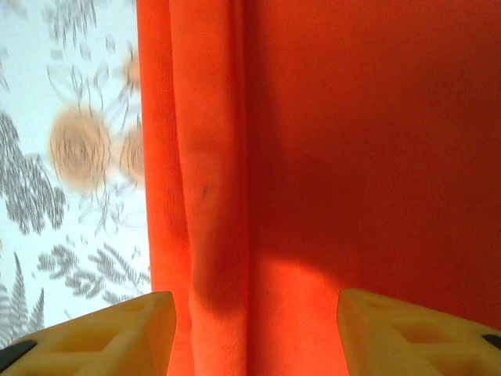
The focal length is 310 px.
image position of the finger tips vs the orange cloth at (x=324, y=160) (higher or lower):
lower
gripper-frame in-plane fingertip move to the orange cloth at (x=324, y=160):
0.9 in right, 1.5 in up
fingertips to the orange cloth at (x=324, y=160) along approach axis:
0.9 in
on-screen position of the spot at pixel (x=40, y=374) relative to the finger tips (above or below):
below
